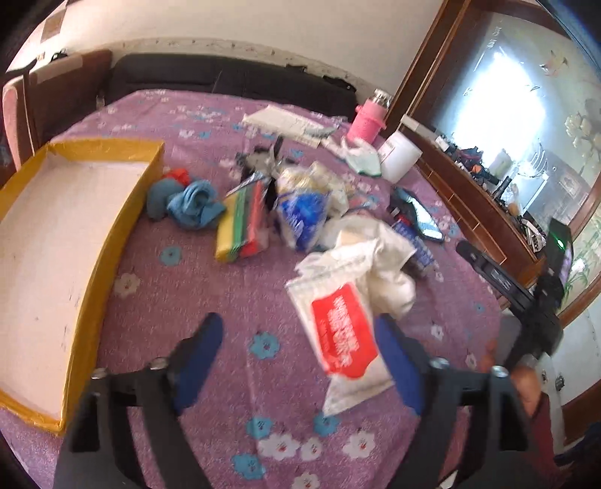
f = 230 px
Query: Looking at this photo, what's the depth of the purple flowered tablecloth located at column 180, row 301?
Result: 16.5 centimeters
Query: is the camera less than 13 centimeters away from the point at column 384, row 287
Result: No
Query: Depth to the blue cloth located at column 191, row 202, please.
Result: 18.6 centimeters
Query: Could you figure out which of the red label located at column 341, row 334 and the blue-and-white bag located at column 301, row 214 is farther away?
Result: The blue-and-white bag
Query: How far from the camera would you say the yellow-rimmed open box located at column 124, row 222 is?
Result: 14.9 centimeters
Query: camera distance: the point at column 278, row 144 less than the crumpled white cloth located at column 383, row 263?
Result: No
